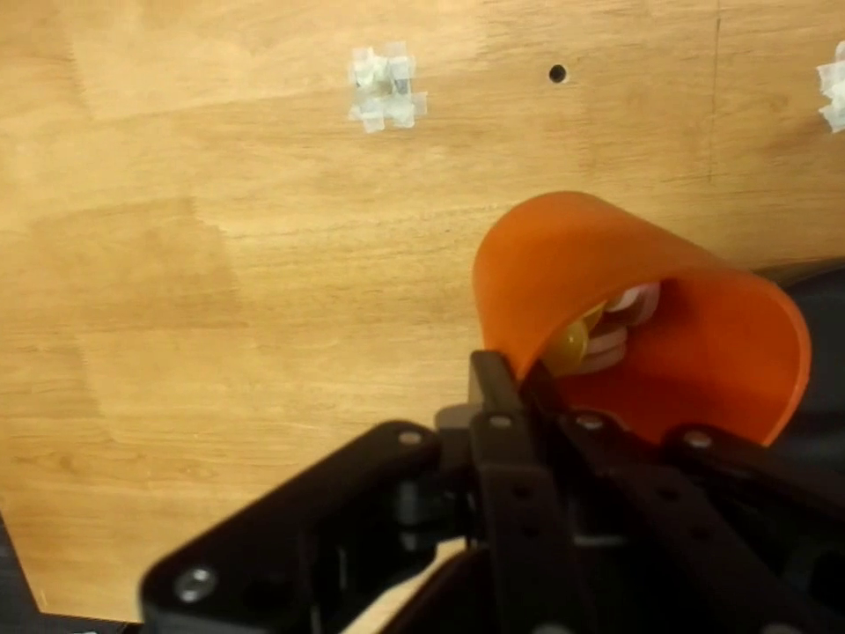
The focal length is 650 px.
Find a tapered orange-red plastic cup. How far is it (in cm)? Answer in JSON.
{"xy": [714, 368], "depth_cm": 18.5}
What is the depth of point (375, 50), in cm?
37.7
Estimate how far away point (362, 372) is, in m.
0.462
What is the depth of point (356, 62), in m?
0.382
